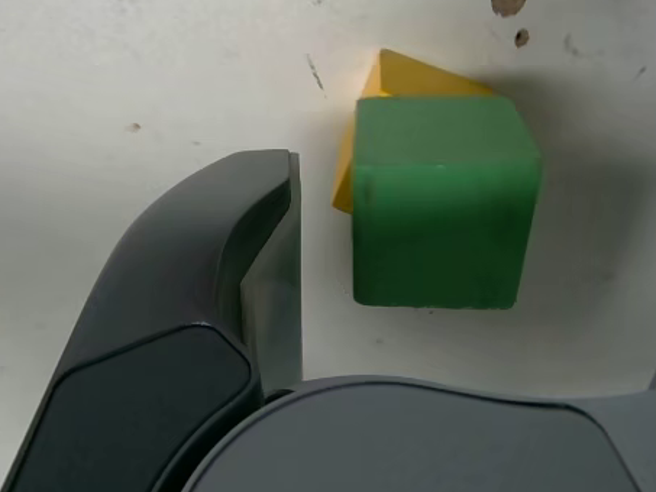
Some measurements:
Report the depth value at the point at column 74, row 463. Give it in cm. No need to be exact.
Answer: 6cm
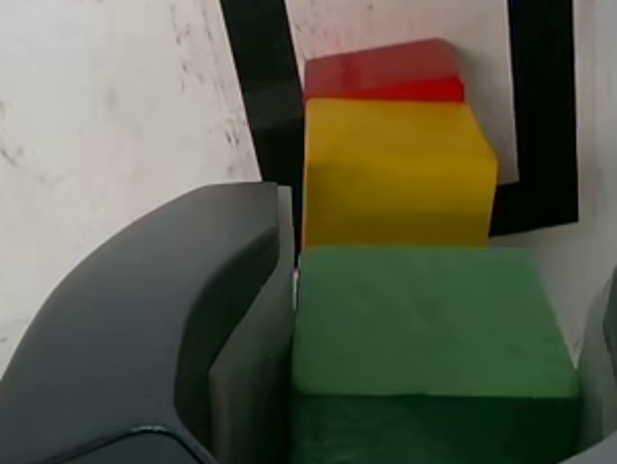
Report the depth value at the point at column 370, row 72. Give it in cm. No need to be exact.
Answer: 22cm
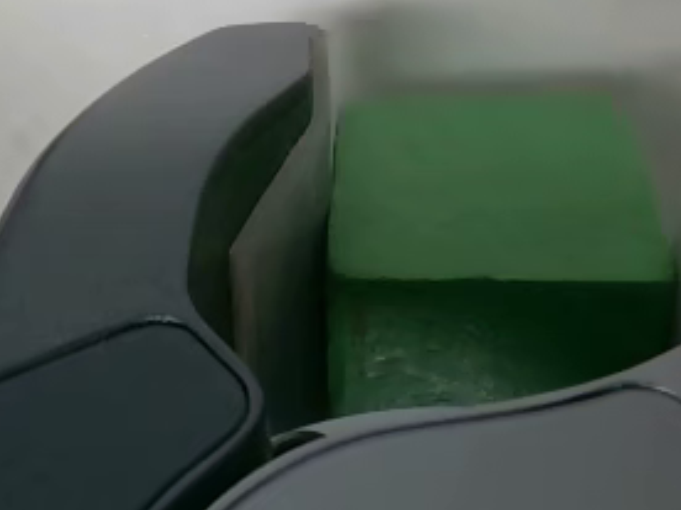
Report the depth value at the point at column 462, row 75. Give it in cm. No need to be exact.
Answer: 17cm
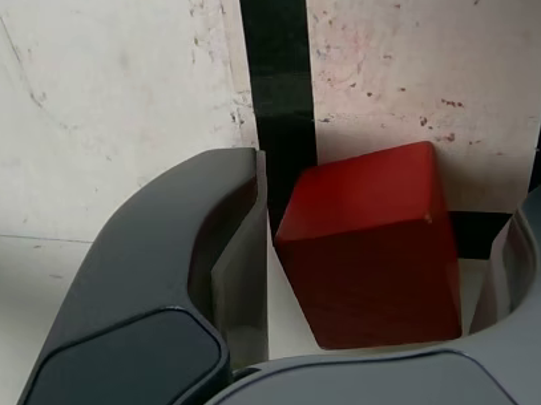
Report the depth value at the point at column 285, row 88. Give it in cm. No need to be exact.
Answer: 15cm
